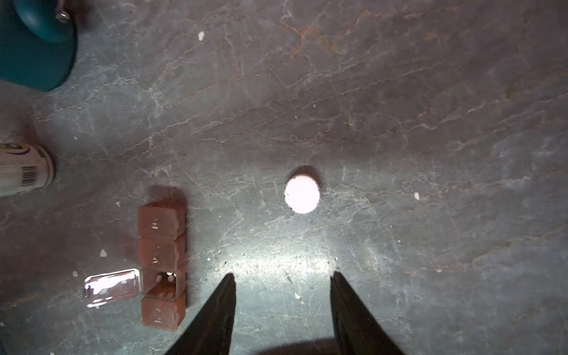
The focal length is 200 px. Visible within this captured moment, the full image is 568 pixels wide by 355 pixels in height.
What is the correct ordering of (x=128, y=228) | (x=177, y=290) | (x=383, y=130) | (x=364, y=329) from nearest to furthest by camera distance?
(x=364, y=329) < (x=383, y=130) < (x=177, y=290) < (x=128, y=228)

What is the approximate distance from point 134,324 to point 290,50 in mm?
318

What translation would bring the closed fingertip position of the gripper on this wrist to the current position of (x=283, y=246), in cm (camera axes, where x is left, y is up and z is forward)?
(-0.4, -1.6, 9.8)

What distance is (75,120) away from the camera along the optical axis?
0.211m

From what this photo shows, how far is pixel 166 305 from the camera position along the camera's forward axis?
0.626 feet

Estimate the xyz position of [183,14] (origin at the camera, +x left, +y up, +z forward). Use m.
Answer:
(0.089, 0.136, 0.184)

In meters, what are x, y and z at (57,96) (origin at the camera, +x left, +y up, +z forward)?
(0.236, 0.075, 0.211)

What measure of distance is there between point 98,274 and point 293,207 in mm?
217

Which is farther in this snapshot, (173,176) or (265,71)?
(173,176)

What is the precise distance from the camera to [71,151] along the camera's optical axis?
21.5cm

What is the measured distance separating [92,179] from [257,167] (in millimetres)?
184

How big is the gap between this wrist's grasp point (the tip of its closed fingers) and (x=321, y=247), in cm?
10.2

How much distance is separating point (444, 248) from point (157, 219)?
0.254m

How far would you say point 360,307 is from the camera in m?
0.074

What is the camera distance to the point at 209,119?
19.0 centimetres

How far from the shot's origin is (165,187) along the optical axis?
0.667 ft

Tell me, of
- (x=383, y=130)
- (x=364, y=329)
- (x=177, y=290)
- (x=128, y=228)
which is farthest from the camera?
(x=128, y=228)

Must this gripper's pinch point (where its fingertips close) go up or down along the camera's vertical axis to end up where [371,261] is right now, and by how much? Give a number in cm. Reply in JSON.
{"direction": "down", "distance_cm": 2.5}

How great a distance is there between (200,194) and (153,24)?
0.157 metres

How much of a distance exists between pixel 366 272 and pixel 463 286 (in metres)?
0.080

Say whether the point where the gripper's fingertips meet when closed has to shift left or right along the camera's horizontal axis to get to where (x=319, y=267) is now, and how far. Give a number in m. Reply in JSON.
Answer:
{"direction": "right", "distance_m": 0.038}

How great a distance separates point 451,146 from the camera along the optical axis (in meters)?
0.163

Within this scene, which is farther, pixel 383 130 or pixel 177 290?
pixel 177 290

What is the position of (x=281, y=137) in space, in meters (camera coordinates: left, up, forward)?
(-0.001, 0.030, 0.182)

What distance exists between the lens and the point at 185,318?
21.5 centimetres

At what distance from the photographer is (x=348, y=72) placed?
0.169 meters

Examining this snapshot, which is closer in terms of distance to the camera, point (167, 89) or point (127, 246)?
point (167, 89)
